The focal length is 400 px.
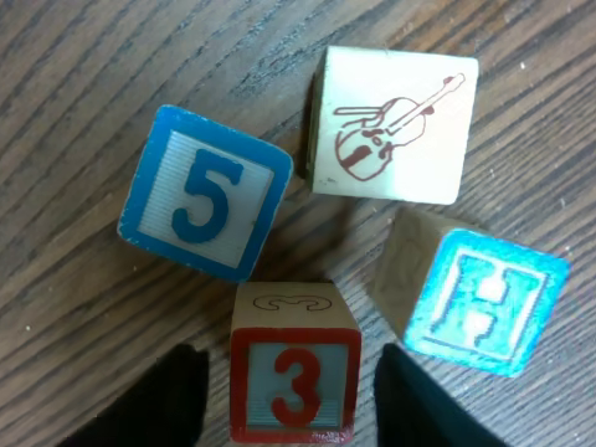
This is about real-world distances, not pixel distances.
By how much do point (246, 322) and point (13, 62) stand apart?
0.092 meters

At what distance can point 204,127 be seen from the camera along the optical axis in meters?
0.080

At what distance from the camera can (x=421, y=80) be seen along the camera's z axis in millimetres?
81

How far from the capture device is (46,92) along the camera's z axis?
0.104 metres

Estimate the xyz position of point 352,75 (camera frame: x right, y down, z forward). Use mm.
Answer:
(11, -29, 80)

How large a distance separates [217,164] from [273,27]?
48 mm

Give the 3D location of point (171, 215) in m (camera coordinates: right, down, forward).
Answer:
(-0.026, -0.002, 0.082)

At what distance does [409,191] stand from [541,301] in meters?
0.041

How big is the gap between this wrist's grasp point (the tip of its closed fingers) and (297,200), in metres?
0.045

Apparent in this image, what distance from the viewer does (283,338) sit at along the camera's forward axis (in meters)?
0.090

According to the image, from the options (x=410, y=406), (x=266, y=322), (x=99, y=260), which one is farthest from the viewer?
(x=99, y=260)

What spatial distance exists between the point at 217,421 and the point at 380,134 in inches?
3.97

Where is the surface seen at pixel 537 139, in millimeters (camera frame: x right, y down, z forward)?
(68, -24, 117)

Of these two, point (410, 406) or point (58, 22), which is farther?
point (58, 22)

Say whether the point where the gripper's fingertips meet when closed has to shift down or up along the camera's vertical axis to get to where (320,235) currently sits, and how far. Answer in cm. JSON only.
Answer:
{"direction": "up", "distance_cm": 3.1}

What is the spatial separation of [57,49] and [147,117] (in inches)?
1.13

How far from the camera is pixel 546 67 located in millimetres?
113

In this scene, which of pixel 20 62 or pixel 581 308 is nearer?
pixel 20 62

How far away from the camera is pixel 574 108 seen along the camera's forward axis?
0.116 metres

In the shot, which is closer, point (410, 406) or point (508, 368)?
point (410, 406)

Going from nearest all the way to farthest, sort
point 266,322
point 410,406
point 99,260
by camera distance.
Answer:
point 410,406 → point 266,322 → point 99,260

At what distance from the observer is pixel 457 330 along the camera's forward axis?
0.093 meters

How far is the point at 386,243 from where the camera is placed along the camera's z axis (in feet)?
0.392

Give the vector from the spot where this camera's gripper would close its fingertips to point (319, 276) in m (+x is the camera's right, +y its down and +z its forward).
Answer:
(0.012, -0.018, 0.025)

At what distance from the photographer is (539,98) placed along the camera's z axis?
0.377ft

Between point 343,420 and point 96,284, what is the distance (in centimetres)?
7.8

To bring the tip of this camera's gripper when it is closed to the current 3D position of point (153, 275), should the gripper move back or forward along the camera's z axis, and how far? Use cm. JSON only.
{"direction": "forward", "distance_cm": 2.1}
